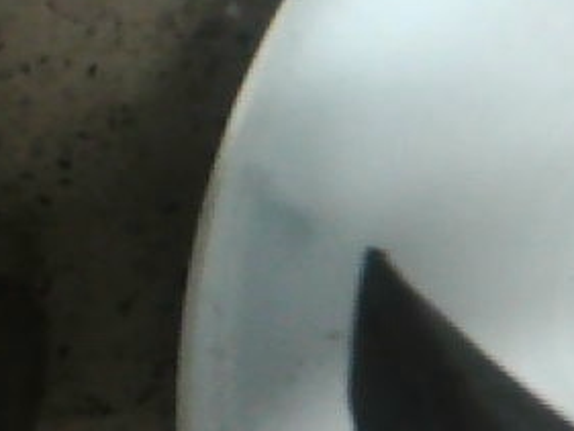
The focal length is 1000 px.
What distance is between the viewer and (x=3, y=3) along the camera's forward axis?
11.9 cm

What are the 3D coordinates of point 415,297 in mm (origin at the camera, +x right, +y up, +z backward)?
(15, -10, -122)

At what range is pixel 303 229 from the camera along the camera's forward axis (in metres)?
0.138

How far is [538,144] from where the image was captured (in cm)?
15.2

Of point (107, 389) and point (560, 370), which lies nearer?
point (107, 389)

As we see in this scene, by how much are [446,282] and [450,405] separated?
5.1cm

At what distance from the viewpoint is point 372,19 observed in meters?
0.133

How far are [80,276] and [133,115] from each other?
22mm

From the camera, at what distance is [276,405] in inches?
5.54

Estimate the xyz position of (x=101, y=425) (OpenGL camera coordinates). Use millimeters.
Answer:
(-24, -27, -132)

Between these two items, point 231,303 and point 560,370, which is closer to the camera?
point 231,303

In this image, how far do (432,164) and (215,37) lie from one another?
0.122ft

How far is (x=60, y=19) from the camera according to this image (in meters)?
0.122

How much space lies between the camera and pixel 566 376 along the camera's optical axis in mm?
163

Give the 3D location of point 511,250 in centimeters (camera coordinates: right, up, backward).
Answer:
(3.3, -0.5, -15.4)

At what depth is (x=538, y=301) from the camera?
0.518 feet

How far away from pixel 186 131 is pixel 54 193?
0.019 metres

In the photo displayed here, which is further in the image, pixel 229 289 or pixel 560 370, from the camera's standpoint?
pixel 560 370

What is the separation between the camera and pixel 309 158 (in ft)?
0.444

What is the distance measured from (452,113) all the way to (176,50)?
4.2 cm

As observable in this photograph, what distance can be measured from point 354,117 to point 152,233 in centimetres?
3.2
